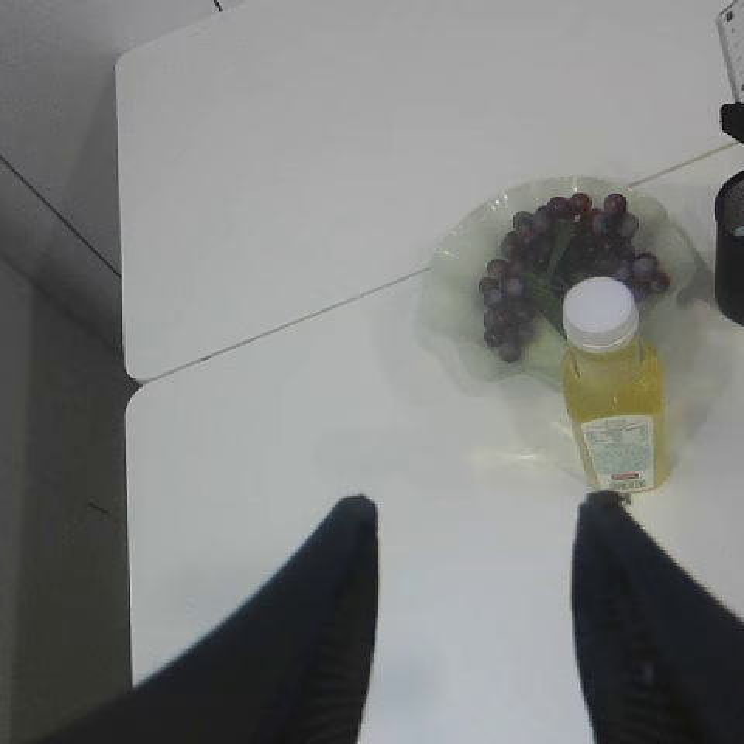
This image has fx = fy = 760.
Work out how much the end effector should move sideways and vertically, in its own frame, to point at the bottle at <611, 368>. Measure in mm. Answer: right 82mm, down 94mm
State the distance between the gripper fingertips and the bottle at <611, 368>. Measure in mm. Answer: around 325mm
